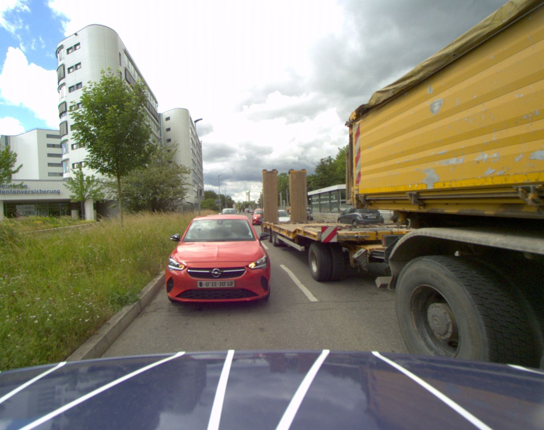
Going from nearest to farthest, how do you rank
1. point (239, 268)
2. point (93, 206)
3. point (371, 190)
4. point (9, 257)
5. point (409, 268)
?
point (409, 268) → point (371, 190) → point (239, 268) → point (9, 257) → point (93, 206)

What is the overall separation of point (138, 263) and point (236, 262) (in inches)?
126

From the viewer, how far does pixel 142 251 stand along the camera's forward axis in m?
6.51

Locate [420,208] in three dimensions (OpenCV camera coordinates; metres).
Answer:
(1.17, -0.05, 2.46)

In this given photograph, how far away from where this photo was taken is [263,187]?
14424 millimetres

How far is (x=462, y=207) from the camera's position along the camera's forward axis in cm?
218

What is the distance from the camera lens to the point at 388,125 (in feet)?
9.57

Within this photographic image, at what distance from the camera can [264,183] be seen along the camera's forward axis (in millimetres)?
14417

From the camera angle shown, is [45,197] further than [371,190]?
Yes

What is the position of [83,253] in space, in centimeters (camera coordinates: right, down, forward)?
(-441, 90, 599)

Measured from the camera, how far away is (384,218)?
10.6 feet

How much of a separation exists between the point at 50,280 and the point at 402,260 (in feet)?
18.1

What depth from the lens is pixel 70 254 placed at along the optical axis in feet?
19.7

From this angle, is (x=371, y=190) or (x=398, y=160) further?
(x=371, y=190)

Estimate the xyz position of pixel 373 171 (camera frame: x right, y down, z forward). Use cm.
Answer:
(106, -47, 321)

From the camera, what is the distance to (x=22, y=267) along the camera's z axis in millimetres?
5076

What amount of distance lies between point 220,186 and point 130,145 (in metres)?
45.4

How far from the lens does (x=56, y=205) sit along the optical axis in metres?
37.6

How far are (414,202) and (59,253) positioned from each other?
6.44 m

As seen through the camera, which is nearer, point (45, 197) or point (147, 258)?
point (147, 258)

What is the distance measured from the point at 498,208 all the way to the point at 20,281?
6351mm

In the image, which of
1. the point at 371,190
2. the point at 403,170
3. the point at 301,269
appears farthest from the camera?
the point at 301,269

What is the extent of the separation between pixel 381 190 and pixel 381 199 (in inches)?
4.0
